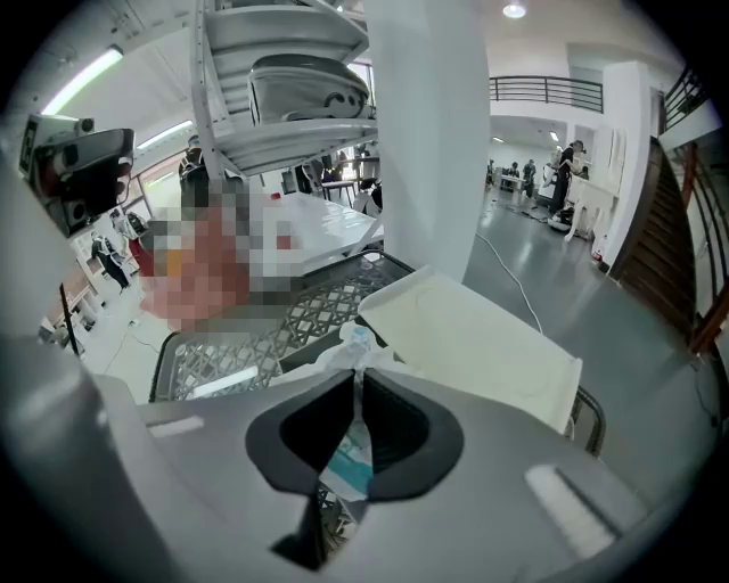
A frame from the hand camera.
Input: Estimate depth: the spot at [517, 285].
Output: around 81.9 cm
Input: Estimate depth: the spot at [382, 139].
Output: around 39.0 cm
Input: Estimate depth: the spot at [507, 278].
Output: around 87.3 cm
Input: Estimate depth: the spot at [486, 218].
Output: around 174.5 cm
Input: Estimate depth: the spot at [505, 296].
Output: around 76.4 cm
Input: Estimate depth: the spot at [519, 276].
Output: around 87.6 cm
